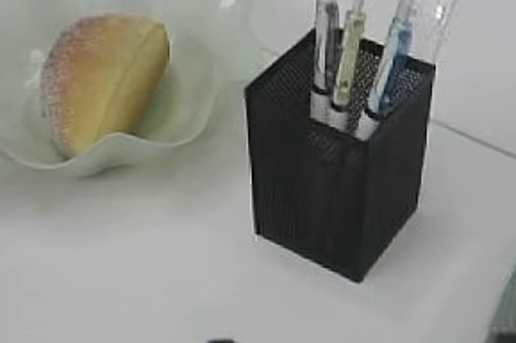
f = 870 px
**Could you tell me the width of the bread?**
Roughly 6cm

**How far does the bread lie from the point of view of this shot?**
Roughly 52cm

